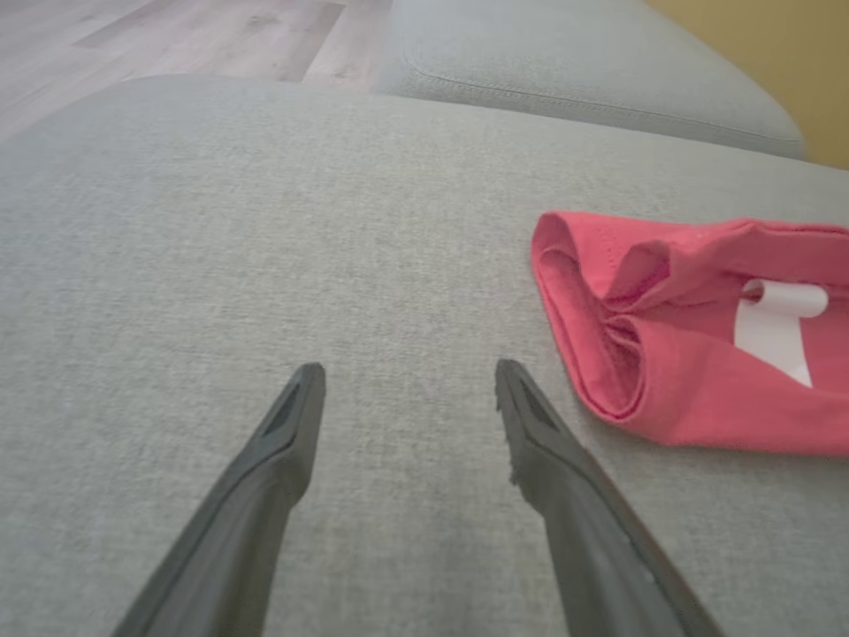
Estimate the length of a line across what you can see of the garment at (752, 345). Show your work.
Actual size ≈ 7.7 cm
Edges: (745, 450), (762, 221)
Size in the image = √((762 − 745)² + (450 − 221)²) = 230 px
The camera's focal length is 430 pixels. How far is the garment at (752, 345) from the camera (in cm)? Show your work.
Depth = focal length × actual size / size in the image = 430 × 7.7 / 230 = 14.4 cm
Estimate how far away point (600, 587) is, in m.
0.061
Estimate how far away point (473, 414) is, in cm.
14.2
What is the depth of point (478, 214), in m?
0.211
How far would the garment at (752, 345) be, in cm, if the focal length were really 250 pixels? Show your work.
Depth = focal length × actual size / size in the image = 250 × 7.7 / 230 = 8.4 cm
